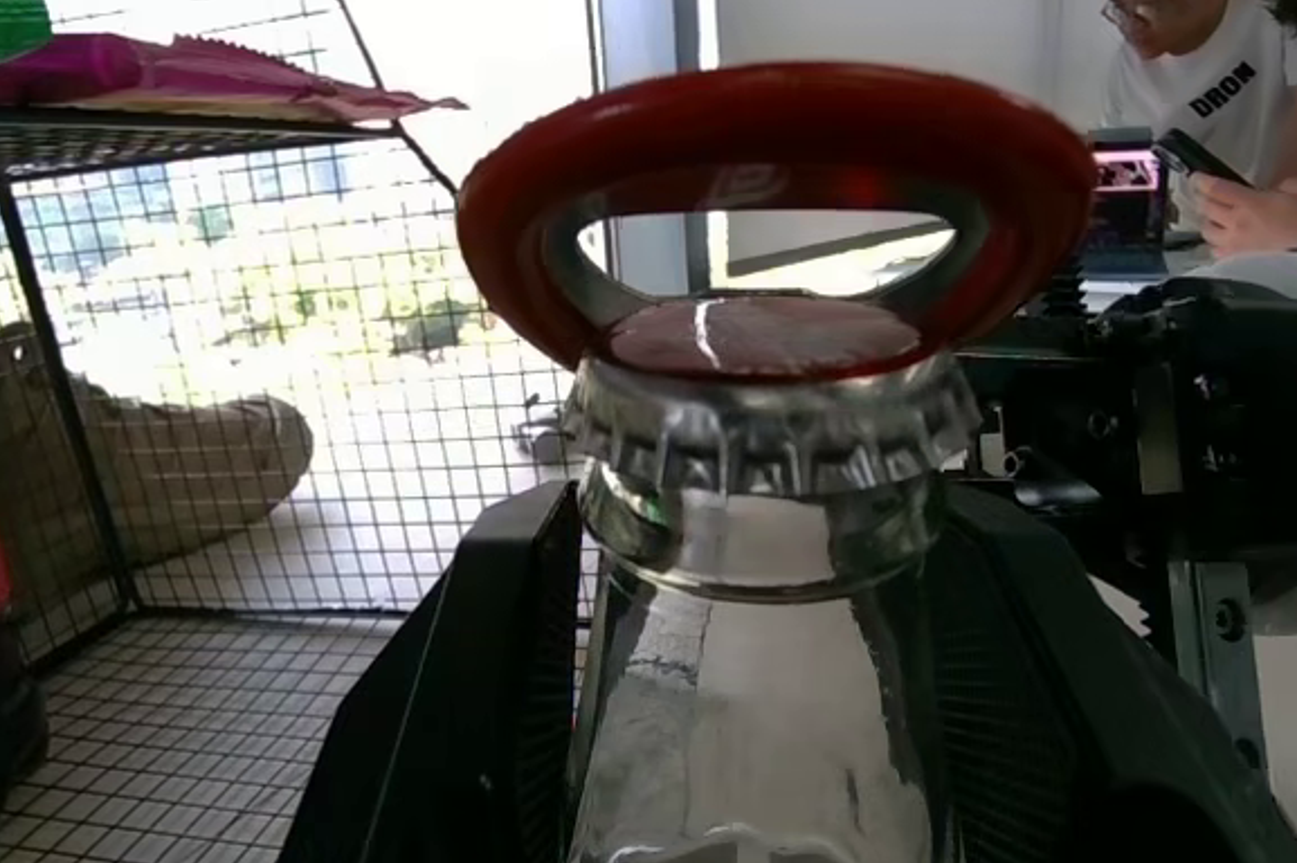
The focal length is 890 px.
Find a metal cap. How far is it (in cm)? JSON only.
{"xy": [832, 434], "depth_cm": 6.9}
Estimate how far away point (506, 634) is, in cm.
7.2
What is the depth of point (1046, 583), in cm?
7.3
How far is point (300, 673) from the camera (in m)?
0.357
